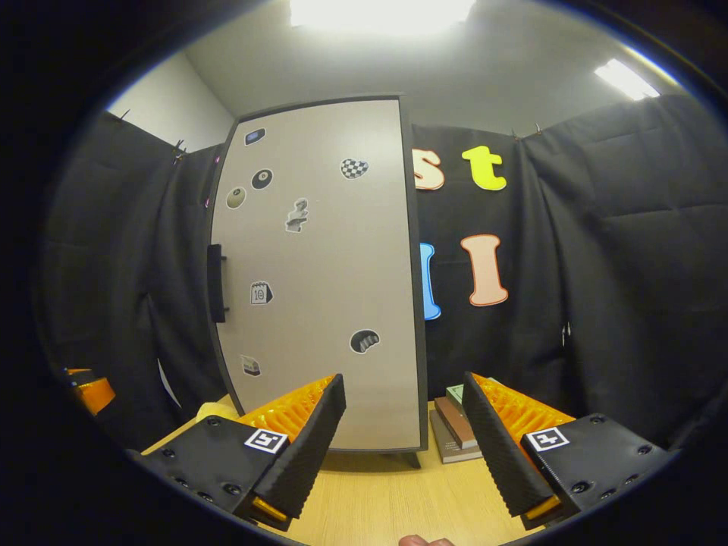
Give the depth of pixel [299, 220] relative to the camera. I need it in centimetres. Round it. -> ~37cm
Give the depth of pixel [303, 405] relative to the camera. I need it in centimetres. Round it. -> ~10cm
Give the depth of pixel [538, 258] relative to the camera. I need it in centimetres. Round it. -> ~78cm
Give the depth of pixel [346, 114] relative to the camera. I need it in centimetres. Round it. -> ~38cm
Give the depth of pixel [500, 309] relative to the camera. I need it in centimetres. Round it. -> ~83cm
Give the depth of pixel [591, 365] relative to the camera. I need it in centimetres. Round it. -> ~55cm
